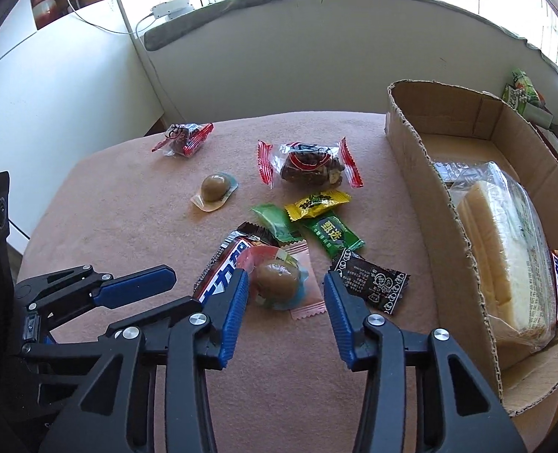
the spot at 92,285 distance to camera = 11 centimetres
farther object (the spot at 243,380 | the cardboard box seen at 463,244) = the spot at 243,380
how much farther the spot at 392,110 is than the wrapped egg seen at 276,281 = 2 centimetres
